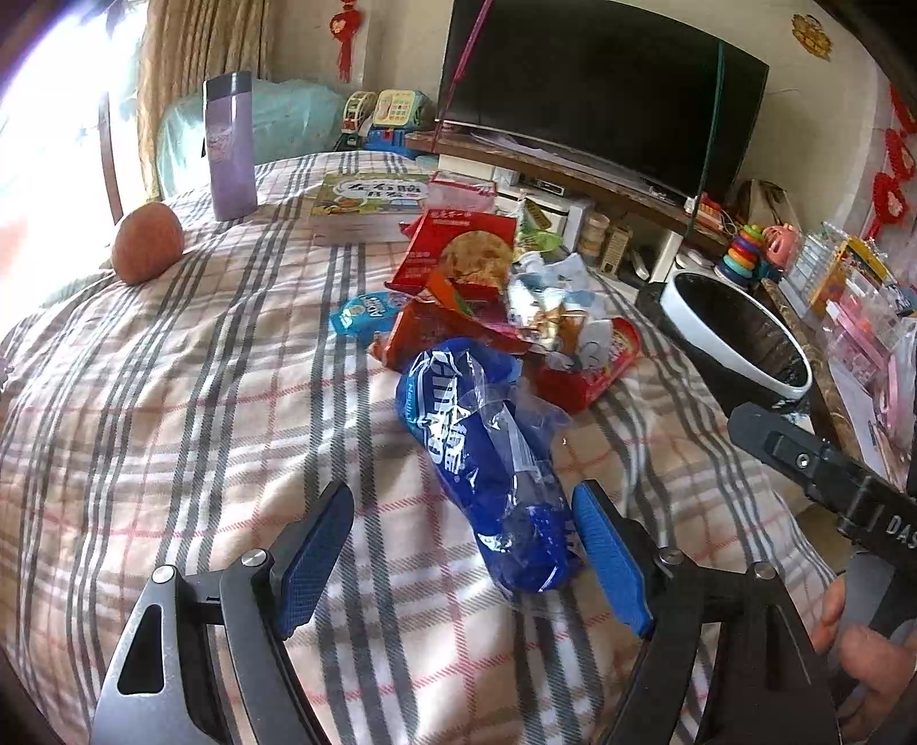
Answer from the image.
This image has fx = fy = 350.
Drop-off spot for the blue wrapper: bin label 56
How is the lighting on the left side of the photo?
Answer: Very bright and overexposed
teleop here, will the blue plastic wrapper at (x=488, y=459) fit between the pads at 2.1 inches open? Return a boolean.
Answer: true
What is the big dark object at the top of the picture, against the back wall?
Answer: It is a large flat-screen television that looks switched off.
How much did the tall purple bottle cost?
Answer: I can't tell the bottle's price from the photo.
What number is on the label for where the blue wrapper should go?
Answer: The label number for the blue wrapper is 56.
